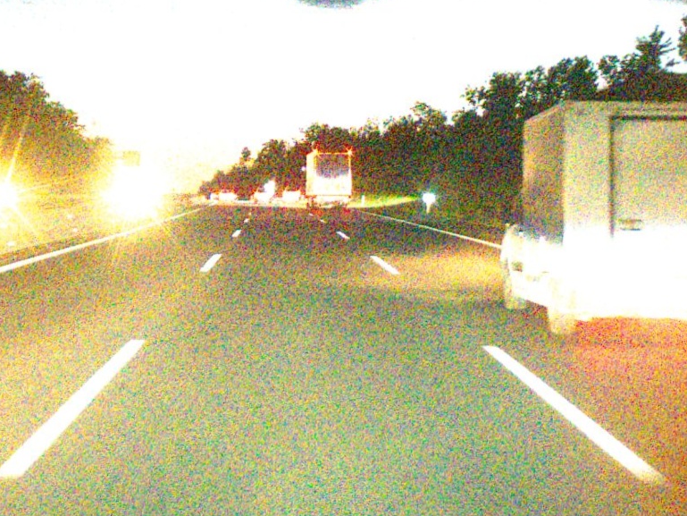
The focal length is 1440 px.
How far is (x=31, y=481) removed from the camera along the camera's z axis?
24.8 ft

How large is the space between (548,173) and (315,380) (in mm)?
5266

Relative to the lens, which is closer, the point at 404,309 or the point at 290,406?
the point at 290,406

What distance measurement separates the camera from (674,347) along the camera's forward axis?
13.5m

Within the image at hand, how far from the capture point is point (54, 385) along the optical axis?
11.0m

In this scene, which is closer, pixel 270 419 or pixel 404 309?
pixel 270 419

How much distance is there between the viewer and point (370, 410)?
9.97 metres

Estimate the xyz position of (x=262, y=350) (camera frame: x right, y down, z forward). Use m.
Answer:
(-0.76, 0.81, 13.40)

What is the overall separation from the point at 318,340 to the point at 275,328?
1.19m

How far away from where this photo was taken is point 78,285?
71.2ft

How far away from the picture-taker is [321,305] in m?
18.5

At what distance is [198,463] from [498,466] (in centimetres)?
166

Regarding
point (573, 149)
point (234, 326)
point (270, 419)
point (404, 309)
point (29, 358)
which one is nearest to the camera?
point (270, 419)

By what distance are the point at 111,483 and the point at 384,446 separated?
182 cm

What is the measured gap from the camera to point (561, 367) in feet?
40.4

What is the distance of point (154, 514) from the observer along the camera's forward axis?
6745 mm

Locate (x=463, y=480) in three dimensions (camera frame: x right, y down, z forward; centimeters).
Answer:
(63, 111, 765)

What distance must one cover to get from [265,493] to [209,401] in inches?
121

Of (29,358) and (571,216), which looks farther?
(571,216)

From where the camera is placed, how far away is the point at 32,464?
7860 mm

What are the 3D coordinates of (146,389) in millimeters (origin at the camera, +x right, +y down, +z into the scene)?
(-1470, 931, 10800)

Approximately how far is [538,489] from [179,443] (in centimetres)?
229

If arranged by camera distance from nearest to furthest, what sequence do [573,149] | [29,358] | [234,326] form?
1. [29,358]
2. [573,149]
3. [234,326]
